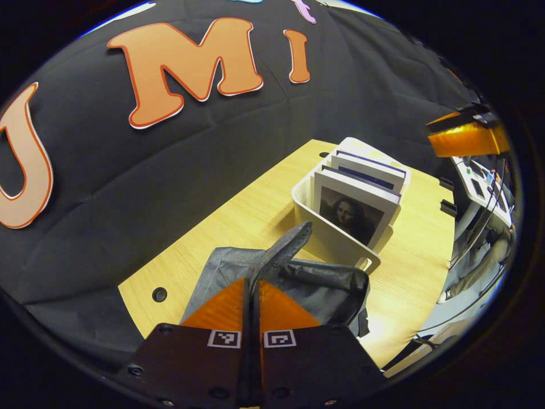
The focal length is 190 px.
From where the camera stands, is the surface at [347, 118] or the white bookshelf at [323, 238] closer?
the white bookshelf at [323, 238]
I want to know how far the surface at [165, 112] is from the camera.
approx. 27.9 centimetres
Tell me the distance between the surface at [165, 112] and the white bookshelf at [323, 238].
approx. 44.8 centimetres
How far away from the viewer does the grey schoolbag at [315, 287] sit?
approx. 35.3 centimetres
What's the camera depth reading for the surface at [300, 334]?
approx. 6.2 centimetres
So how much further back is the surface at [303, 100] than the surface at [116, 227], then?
approx. 32.3 centimetres
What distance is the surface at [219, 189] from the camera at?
approx. 56.2 centimetres
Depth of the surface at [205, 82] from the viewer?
approx. 30.0 centimetres
